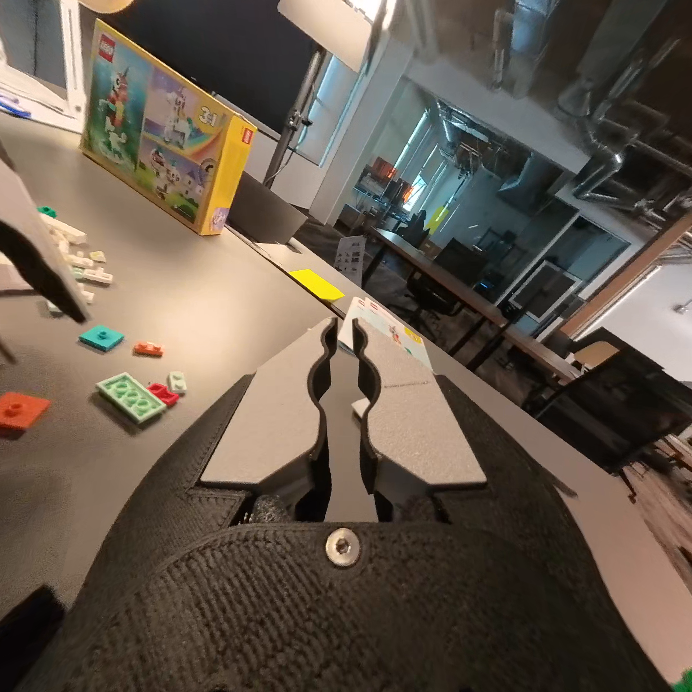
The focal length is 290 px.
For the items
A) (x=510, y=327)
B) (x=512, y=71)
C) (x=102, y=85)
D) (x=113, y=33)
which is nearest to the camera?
(x=113, y=33)

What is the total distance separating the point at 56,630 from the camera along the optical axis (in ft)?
0.303

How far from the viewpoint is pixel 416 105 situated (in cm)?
498.8

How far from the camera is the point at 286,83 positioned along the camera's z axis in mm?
1687

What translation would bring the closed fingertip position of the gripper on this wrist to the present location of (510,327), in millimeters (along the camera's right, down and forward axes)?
(1240, -123, 2029)

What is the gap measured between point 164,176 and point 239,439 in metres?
0.413

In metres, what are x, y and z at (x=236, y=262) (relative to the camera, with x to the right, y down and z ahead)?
(-0.139, -0.106, 0.369)

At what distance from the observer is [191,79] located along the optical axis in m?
1.394

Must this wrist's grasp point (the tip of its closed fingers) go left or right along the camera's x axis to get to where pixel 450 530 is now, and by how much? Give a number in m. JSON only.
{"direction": "right", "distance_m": 0.019}

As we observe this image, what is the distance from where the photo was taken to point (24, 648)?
0.285 ft

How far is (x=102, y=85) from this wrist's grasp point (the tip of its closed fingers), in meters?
0.446

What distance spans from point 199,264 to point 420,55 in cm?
570.4

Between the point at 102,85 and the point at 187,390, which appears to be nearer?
the point at 187,390

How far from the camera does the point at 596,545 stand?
29.6cm

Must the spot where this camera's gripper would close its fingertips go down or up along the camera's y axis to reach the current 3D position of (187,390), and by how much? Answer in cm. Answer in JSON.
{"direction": "down", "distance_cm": 4.2}

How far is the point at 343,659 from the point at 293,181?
5.233 m

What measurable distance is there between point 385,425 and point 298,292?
342mm

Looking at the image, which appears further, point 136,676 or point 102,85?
point 102,85

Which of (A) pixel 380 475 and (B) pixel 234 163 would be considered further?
(B) pixel 234 163

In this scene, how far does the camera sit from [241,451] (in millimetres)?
71

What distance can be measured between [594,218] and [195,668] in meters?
6.467

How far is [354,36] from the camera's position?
55.7cm

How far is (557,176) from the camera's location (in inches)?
176.00

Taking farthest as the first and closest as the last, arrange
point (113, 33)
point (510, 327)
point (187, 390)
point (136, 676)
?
point (510, 327) → point (113, 33) → point (187, 390) → point (136, 676)

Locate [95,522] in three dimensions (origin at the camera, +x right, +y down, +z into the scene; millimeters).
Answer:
(-102, 71, 118)

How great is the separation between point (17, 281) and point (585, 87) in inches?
190.70

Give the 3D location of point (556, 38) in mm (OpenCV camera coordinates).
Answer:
(2191, -3208, 3025)
